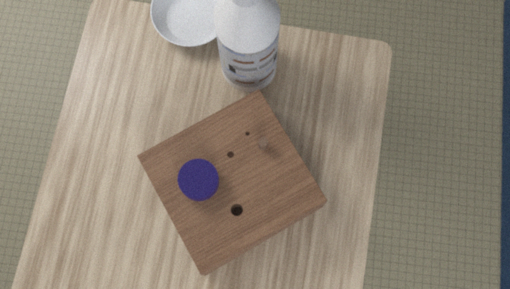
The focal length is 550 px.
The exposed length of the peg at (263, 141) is 1.5 centimetres.
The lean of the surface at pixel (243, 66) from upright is 0°.
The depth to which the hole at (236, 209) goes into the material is 2.2 centimetres.
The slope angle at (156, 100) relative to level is 0°.
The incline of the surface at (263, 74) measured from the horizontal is 90°.
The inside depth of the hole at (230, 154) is 0.5 centimetres.
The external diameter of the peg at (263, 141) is 1.0 centimetres.
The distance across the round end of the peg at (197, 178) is 4.0 centimetres.
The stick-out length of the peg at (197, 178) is 1.6 centimetres.
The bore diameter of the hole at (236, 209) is 1.2 centimetres.
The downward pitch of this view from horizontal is 75°.
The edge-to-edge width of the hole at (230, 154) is 0.7 centimetres.
